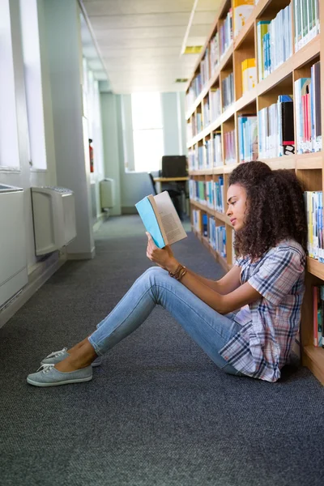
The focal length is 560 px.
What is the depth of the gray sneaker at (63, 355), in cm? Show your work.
Edges: (40, 362), (101, 360)
True span parallel to the image plane ~ 22.7 cm
Span in the image = sqrt((101 - 40)**2 + (362 - 360)**2) = 61 px
Distance = focal length * true span / span in the image = 560 * 22.7 / 61 = 208.4 cm
